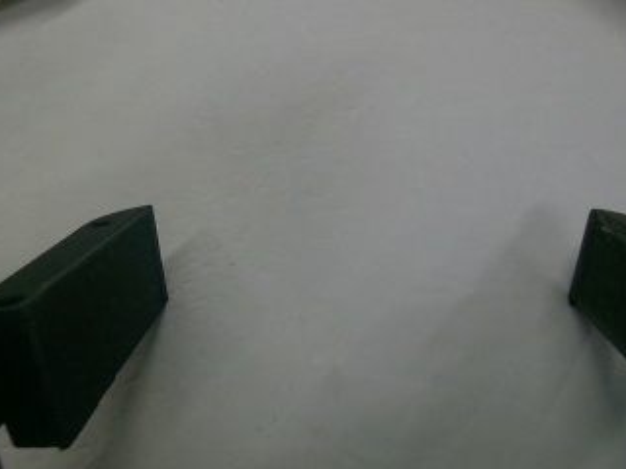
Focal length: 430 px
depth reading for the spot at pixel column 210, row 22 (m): 0.13
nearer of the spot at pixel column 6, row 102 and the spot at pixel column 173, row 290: spot at pixel column 173, row 290
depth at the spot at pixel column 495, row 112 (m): 0.12
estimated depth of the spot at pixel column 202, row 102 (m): 0.12
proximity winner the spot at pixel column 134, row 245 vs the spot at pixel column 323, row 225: spot at pixel column 134, row 245
